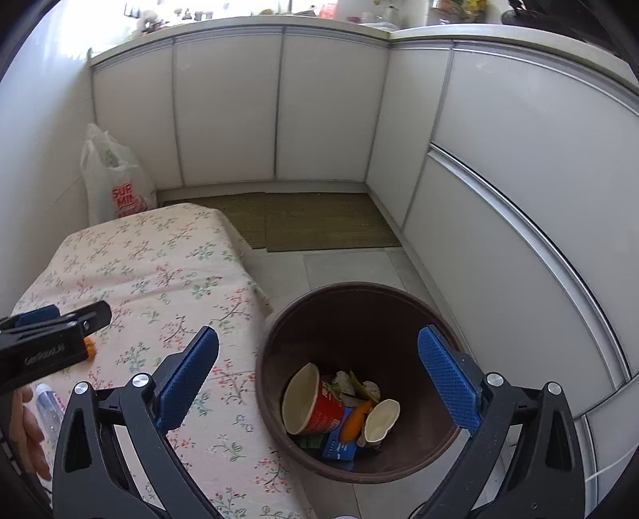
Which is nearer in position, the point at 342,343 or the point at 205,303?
the point at 205,303

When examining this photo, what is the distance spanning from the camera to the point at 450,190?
53.6 cm

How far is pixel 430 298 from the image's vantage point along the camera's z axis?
71.7cm

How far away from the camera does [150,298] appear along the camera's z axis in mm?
308

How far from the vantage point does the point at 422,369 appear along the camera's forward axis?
1.094 feet

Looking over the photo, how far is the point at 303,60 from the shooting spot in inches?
26.14

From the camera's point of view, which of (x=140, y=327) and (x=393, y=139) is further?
(x=393, y=139)

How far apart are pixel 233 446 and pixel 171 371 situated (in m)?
0.198

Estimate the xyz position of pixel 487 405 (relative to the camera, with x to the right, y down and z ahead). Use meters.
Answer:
(0.053, 0.045, 0.053)

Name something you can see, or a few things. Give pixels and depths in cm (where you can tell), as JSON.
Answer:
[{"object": "bottle", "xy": [48, 407]}, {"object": "red paper cup", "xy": [316, 407], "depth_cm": 33.4}, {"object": "brown bin", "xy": [360, 286], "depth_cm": 33.7}]

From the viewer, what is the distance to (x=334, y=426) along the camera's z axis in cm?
35.2

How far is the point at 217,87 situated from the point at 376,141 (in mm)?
665

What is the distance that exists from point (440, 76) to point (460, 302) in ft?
1.987

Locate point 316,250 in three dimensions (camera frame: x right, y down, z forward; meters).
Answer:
(-0.012, -0.032, 0.822)

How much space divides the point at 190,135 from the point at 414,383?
1042mm

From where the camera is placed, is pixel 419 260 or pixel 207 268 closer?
pixel 207 268

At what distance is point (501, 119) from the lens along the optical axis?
0.332 metres

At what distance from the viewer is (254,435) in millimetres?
202
